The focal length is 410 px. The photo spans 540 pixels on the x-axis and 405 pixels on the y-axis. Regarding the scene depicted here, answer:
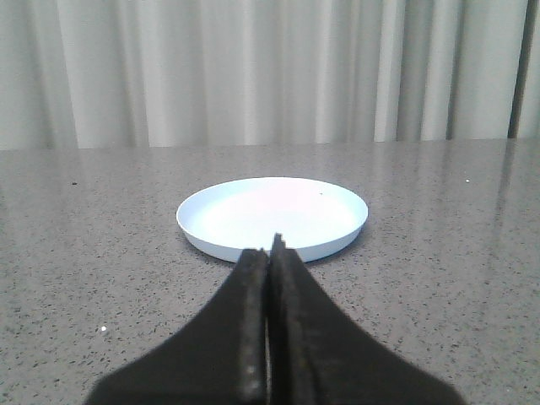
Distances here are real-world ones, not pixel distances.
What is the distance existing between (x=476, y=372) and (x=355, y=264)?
4.92 inches

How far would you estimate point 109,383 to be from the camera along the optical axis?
0.189 ft

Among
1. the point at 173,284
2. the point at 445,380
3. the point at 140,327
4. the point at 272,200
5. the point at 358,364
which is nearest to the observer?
the point at 358,364

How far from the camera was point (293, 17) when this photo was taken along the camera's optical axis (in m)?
0.691

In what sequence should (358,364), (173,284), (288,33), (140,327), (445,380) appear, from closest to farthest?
(358,364)
(445,380)
(140,327)
(173,284)
(288,33)

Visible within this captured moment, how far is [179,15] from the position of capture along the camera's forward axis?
2.264 feet

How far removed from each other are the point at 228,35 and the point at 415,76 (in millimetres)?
330

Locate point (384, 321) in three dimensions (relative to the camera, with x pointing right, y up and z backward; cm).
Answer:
(7.4, -8.9, -27.0)

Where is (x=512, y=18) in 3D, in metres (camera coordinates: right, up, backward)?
(0.397, 0.270, -0.683)

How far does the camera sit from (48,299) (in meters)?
0.303

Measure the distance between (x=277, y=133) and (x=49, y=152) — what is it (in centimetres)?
40.7

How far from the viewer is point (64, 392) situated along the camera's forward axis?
22.1 cm

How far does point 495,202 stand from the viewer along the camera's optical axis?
0.456 meters

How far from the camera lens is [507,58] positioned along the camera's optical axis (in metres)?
0.704

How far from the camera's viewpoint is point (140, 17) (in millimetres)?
682

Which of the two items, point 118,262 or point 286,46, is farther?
point 286,46

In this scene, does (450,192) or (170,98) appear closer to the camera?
(450,192)

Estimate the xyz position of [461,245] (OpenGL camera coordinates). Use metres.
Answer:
(0.167, -0.054, -0.363)

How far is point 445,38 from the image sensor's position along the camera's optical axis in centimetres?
69.1

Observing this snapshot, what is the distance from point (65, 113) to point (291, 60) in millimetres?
414

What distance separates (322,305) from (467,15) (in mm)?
745

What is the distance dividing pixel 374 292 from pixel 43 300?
0.783ft
